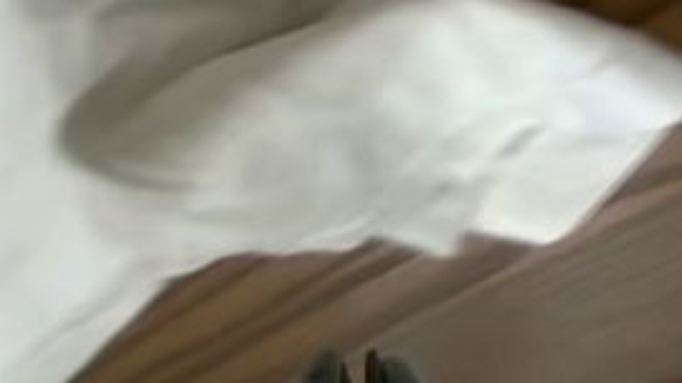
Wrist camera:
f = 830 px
### The surface at (455, 59) is how far from the camera?
17.3 cm

### Does the surface at (414, 107) sit beyond the 30 cm mark from the camera?
no

### Depth reading at the surface at (242, 285)?
26.5 cm

